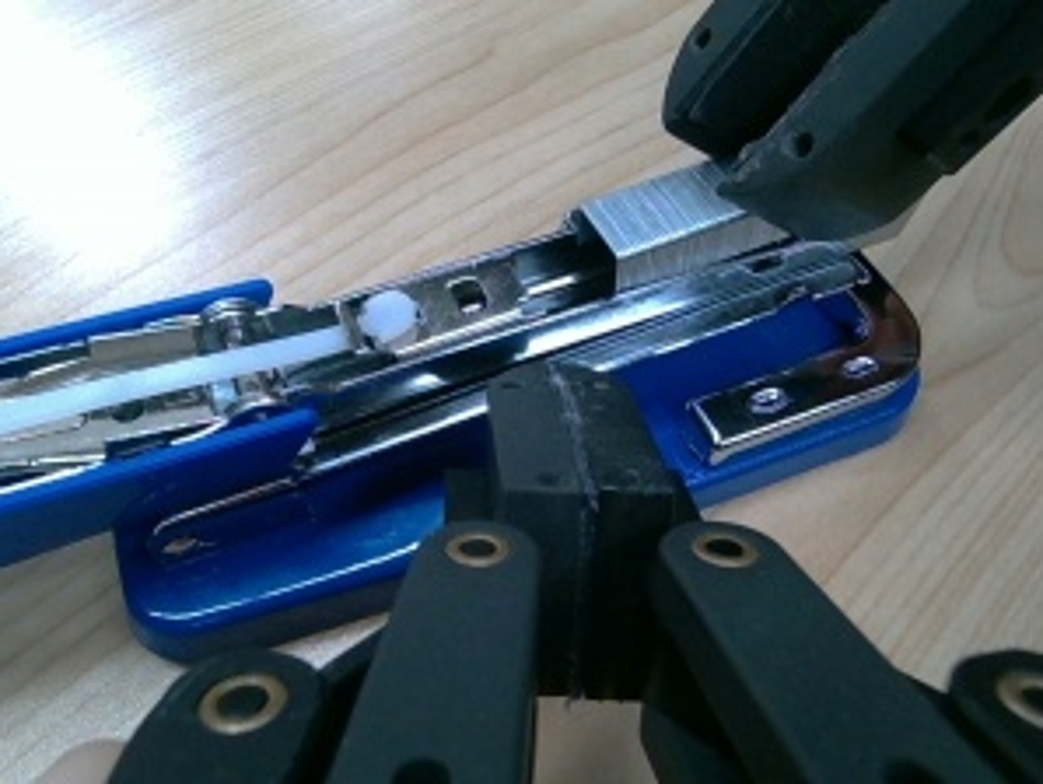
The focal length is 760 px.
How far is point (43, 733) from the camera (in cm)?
9.9
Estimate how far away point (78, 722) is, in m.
0.100
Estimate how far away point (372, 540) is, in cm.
10.5
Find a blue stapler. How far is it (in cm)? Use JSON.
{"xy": [232, 428], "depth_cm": 9.2}
